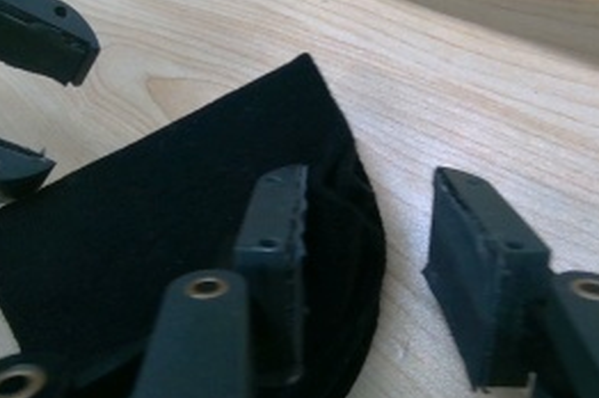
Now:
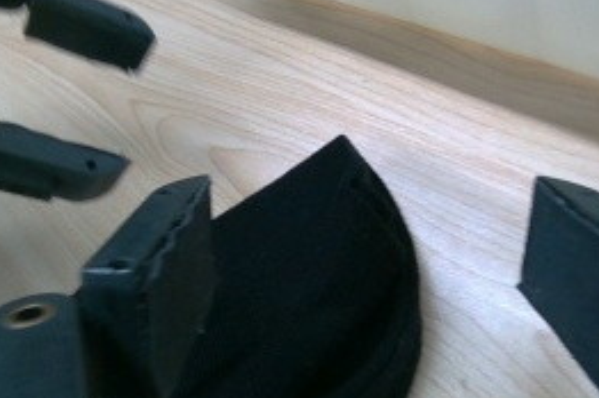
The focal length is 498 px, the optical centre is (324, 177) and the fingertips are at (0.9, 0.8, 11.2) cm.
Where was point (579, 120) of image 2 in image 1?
[569, 38]
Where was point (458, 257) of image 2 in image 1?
[411, 196]
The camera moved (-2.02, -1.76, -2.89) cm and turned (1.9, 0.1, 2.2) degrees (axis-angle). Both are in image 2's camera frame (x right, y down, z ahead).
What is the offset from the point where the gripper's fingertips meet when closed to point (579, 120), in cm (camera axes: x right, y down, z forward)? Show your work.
In image 1: (569, 38)
Lens distortion: small
Without the rotation = (569, 38) rotated by (-1.9, -0.1, -2.2) degrees = (561, 47)
Parallax in y = 47 - 120 = -73 px
Pixels from centre = 47 - 177 = -130 px
Depth = (focal length × move down - pixels from centre × move ahead) / parallax = (498 × (-1.76) - (-130) × (-2.89)) / (-73) = (-876.48 - 375.7) / (-73) = -1252.18 / (-73) = 17.2 cm
Right of the camera = (x - centre x) × depth / focal length = (579 - 324) × 17.2 / 498 = 8.8 cm
Down from the camera = (y - centre y) × depth / focal length = (120 - 177) × 17.2 / 498 = -2.0 cm
Offset = (right, down, depth) - fingertips = (8.8, -2.0, 17.2) - (0.9, 0.8, 11.2) = (7.9, -2.8, 6.0) cm
Between the fingers? no
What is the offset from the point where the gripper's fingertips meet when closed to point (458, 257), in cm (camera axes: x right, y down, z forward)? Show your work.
In image 1: (411, 196)
Lens distortion: small
Without the rotation = (411, 196) rotated by (-1.9, -0.1, -2.2) degrees = (411, 209)
Parallax in y = 209 - 257 = -48 px
Pixels from centre = 209 - 177 = 32 px
Depth = (focal length × move down - pixels from centre × move ahead) / parallax = (498 × (-1.76) - 32 × (-2.89)) / (-48) = (-876.48 - (-92.48)) / (-48) = -784 / (-48) = 16.3 cm
Right of the camera = (x - centre x) × depth / focal length = (458 - 324) × 16.3 / 498 = 4.4 cm
Down from the camera = (y - centre y) × depth / focal length = (257 - 177) × 16.3 / 498 = 2.6 cm
Offset = (right, down, depth) - fingertips = (4.4, 2.6, 16.3) - (0.9, 0.8, 11.2) = (3.5, 1.8, 5.1) cm
Between the fingers? no
